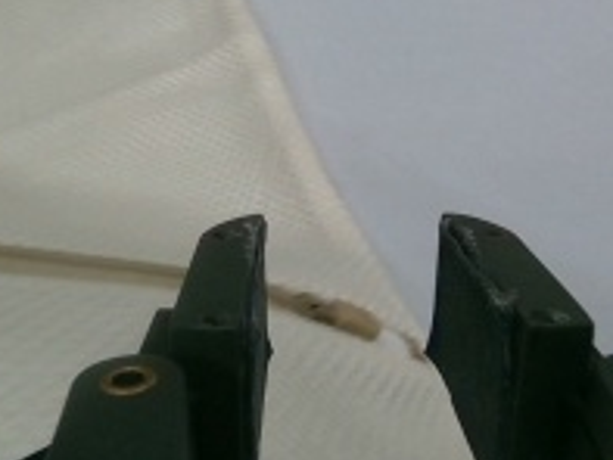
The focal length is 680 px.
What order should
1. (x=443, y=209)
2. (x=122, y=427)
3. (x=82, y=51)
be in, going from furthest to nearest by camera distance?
1. (x=82, y=51)
2. (x=443, y=209)
3. (x=122, y=427)

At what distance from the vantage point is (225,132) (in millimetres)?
300

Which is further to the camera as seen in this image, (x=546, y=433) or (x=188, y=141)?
(x=188, y=141)

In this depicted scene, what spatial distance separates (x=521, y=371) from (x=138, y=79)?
11.54 inches

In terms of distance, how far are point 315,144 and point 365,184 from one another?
32 millimetres

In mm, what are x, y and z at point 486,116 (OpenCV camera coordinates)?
(75, -47, 281)

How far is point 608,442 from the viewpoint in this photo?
6.5 cm

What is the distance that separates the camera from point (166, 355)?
2.94 inches

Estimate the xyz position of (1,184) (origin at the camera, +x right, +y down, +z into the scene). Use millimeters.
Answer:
(-131, -19, 292)

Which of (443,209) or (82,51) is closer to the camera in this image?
(443,209)

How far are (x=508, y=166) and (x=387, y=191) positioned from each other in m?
0.048

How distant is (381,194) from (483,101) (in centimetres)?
6.5

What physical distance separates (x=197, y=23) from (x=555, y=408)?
0.317m

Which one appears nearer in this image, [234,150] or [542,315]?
[542,315]

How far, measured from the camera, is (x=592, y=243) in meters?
0.235

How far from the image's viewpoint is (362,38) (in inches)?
12.82

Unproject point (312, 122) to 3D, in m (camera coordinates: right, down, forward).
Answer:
(0.003, -0.046, 0.295)

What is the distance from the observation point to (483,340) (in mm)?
81

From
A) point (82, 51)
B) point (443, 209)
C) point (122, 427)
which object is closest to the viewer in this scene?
point (122, 427)

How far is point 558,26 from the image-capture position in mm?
308

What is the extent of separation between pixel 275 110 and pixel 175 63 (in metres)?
0.067

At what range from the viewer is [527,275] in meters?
0.083

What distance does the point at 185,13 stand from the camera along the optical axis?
360 mm
